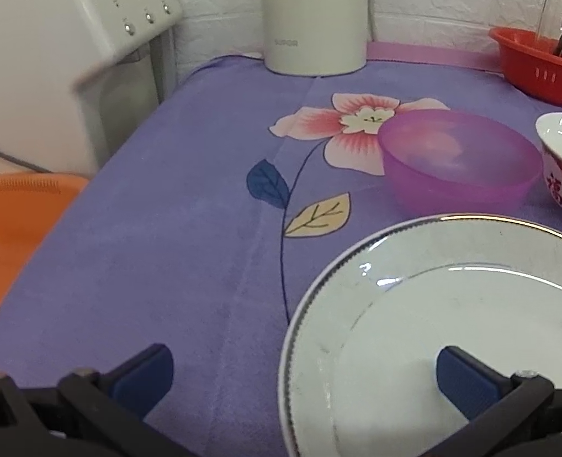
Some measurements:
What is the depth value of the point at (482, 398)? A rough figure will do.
About 10 centimetres from the camera.

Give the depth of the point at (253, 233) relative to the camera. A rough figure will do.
23 centimetres, roughly.

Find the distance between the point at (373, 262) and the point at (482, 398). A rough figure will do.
About 8 centimetres apart.

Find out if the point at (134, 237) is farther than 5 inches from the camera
yes

